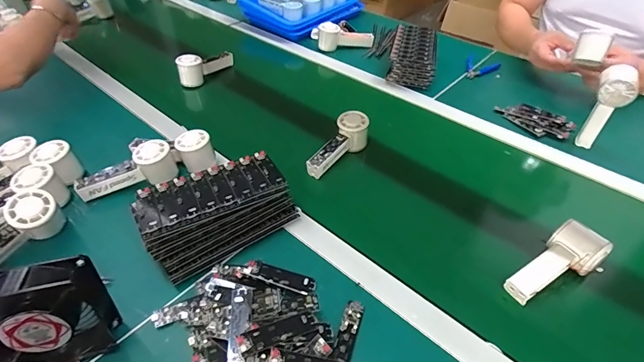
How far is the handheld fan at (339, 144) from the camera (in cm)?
67.2
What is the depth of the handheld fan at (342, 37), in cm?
102.2
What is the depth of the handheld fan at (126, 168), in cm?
59.5
